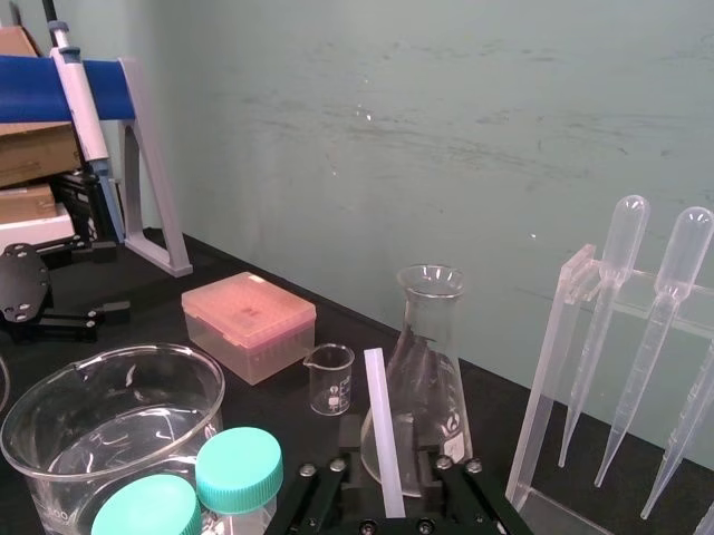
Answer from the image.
point 464,213 vs point 47,386 nearer ... point 47,386
point 63,261 distance to camera ... 371 millimetres
estimated 3D distance, point 464,213 to point 510,437 ... 413 millimetres
point 510,437 camera distance ... 363 millimetres
distance camera to point 362,103 ... 769 millimetres
point 511,73 depth ... 591 millimetres
point 185,420 depth estimate ... 261 millimetres
